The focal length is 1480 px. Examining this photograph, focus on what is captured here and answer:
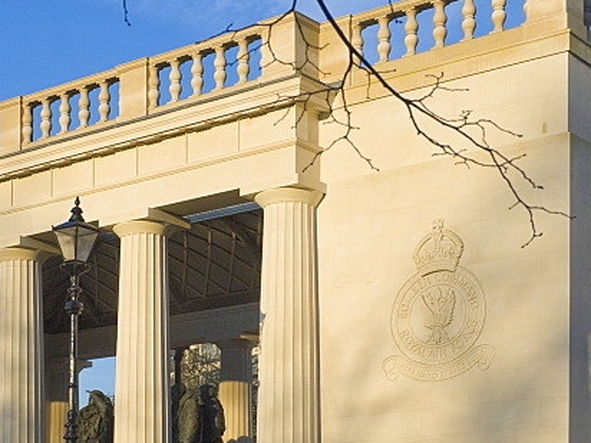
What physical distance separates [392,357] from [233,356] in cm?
1258

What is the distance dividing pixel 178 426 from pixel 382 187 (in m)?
10.8

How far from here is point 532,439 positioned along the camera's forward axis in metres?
20.5

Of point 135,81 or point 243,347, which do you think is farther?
point 243,347

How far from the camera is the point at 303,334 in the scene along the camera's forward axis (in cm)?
2282

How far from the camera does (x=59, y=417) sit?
36.9 m

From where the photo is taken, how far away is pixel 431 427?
70.4 feet

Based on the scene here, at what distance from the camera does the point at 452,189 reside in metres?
21.8

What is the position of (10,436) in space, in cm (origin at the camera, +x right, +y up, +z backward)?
(-515, -390, -2647)

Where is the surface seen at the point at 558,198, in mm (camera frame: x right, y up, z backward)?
(3584, 306, -20777)

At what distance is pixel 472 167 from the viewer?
21269mm

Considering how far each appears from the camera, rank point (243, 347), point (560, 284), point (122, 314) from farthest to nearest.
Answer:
1. point (243, 347)
2. point (122, 314)
3. point (560, 284)

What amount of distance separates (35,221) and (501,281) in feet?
30.6

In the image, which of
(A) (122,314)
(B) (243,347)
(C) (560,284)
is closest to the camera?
(C) (560,284)

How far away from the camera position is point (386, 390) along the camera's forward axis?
22.1m

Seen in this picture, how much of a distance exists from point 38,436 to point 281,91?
8.43m

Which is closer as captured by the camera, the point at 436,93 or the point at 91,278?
the point at 436,93

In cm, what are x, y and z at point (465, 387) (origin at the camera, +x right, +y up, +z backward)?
(240, -236, -2125)

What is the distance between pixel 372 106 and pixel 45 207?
22.7 ft

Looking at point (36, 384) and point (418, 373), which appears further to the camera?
point (36, 384)

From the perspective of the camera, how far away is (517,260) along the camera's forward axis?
2099cm

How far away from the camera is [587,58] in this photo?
21418 mm

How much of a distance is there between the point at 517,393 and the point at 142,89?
8603 mm
